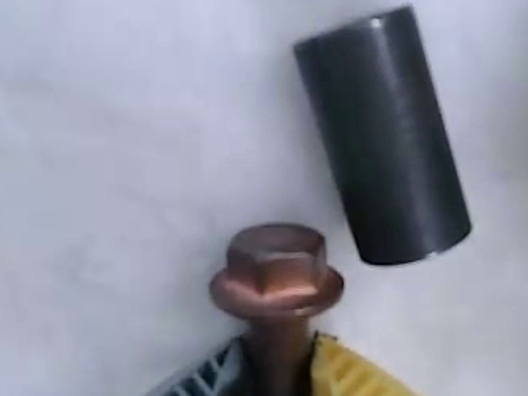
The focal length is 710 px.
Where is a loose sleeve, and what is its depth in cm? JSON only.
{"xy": [385, 134], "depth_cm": 11.3}
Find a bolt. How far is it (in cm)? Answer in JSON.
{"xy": [276, 283], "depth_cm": 11.3}
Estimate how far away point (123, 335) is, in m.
0.141
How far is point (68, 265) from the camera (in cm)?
13.8
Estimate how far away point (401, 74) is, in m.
0.111
